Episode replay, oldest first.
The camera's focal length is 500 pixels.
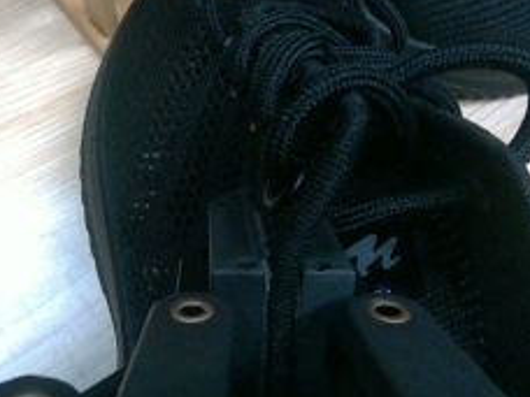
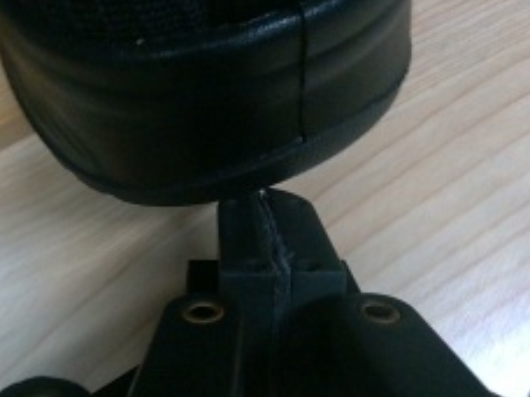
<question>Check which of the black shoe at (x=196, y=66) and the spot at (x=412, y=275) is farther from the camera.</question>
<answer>spot at (x=412, y=275)</answer>
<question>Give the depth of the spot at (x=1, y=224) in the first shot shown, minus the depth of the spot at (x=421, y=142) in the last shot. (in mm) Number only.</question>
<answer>46</answer>
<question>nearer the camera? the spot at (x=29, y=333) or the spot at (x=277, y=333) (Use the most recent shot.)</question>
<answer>spot at (x=277, y=333)</answer>
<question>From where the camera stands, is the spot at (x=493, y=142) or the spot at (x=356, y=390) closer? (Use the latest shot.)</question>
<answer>spot at (x=356, y=390)</answer>
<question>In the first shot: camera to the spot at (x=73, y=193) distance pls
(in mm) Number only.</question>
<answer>194</answer>
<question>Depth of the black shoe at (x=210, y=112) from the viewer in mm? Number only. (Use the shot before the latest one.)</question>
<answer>116</answer>
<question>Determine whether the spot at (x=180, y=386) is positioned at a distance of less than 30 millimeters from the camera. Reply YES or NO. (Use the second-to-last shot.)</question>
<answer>NO</answer>
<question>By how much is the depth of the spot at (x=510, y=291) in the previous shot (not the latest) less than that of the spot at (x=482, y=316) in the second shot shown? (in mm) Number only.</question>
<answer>24</answer>
